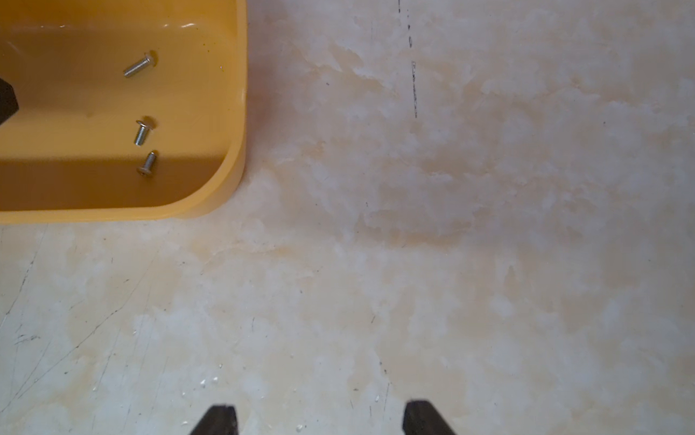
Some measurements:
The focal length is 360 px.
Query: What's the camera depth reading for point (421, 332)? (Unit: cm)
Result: 25.3 cm
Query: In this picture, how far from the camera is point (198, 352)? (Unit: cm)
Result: 23.4 cm
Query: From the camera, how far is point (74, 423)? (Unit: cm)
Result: 21.7 cm
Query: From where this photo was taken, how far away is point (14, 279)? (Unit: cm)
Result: 22.7 cm
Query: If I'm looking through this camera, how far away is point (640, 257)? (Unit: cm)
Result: 28.1 cm
